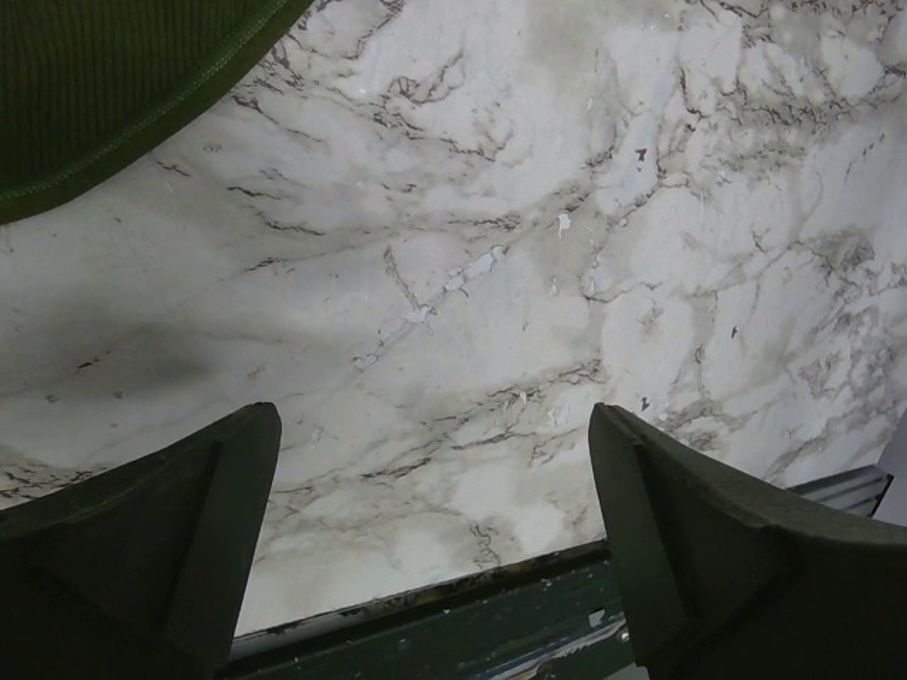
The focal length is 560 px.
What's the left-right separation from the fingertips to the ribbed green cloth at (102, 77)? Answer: Left: 7 centimeters
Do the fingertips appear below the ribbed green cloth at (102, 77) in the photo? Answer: Yes
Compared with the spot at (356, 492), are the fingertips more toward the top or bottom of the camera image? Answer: Top
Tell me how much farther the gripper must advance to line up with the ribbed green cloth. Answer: 4 centimeters
